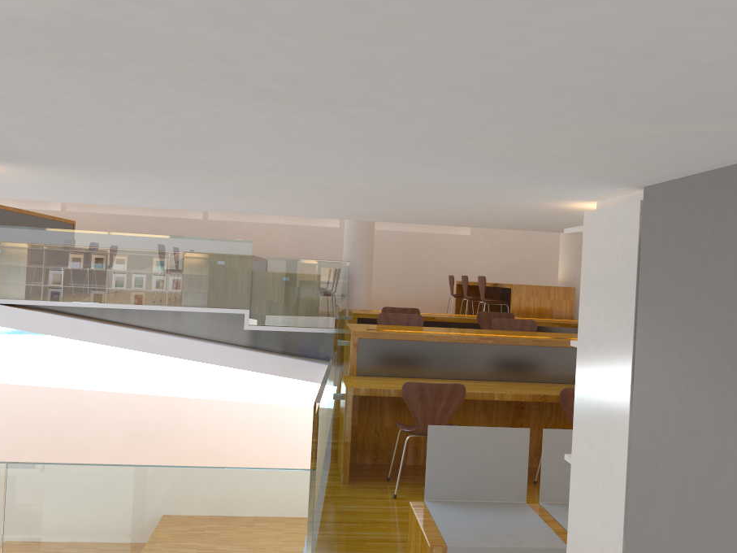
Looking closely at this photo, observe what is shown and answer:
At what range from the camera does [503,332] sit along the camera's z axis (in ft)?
18.7

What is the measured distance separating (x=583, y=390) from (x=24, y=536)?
229cm

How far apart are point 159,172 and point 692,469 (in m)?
1.43

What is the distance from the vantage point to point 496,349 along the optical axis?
5.14 meters

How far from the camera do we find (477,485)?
3167mm

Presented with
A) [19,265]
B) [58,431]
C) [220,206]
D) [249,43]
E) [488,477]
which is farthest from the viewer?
[58,431]

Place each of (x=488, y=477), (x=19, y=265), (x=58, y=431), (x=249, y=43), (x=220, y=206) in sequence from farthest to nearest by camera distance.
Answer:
(x=58, y=431), (x=19, y=265), (x=488, y=477), (x=220, y=206), (x=249, y=43)

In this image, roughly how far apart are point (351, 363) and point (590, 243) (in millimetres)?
3232

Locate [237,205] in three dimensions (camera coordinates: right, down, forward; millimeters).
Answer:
(-495, -269, 2740)

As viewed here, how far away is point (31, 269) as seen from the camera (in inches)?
301

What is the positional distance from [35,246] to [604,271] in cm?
710

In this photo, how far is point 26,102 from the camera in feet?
3.67

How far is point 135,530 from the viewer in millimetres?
2942

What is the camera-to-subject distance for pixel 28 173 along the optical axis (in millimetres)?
2076

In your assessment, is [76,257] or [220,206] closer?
[220,206]

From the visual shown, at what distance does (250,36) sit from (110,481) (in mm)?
2610

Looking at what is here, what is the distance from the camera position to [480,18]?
0.65m

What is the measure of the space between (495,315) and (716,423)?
597cm

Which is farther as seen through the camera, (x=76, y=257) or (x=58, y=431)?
(x=58, y=431)

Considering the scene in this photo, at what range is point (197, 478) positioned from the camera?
296 cm

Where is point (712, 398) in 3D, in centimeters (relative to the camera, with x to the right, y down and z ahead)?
(64, 23, 134)

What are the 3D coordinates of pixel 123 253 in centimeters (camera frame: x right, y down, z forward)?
(-263, -25, 779)

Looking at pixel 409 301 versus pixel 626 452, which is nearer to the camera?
pixel 626 452
